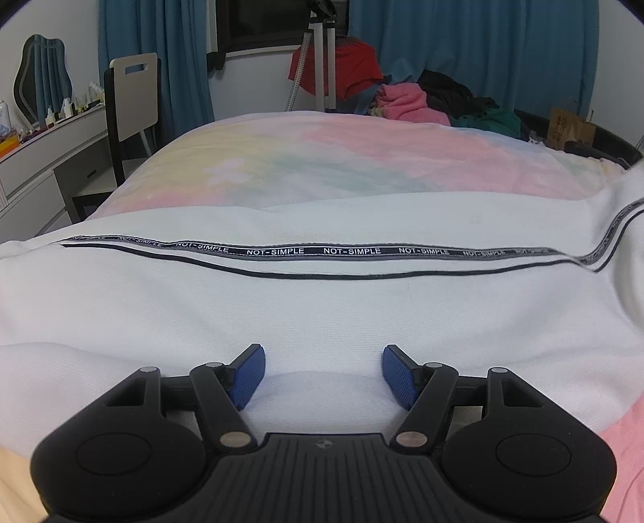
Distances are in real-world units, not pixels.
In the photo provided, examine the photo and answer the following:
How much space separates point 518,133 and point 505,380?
4.591 feet

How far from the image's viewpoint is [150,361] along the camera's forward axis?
0.428ft

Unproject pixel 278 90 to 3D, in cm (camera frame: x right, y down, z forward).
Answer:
(-25.2, -104.0, 141.0)

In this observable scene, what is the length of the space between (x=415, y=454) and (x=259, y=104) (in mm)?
1785

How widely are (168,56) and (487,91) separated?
178.5 centimetres

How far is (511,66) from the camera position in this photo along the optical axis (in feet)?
3.665

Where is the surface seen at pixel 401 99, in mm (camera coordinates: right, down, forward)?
(352, -812, 1154)

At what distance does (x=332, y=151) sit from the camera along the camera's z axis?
0.438 m

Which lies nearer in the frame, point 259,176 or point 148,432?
point 148,432

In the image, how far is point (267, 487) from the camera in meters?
0.045

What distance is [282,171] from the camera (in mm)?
380

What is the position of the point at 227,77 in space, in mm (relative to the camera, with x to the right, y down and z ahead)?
(-545, -1137, 1353)

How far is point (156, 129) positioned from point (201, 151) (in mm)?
1067

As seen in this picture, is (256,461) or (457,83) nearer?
(256,461)

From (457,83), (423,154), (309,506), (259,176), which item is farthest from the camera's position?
(457,83)

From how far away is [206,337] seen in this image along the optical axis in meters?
0.145

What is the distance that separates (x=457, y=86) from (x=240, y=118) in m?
1.146

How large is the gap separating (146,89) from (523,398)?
1.464m

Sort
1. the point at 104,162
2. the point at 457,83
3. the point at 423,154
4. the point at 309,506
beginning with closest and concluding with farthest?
the point at 309,506
the point at 423,154
the point at 457,83
the point at 104,162

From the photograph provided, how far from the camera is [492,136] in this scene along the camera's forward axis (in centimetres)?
56.7

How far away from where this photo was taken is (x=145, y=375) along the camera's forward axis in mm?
81

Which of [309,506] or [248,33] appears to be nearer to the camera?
[309,506]

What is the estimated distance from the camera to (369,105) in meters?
1.261
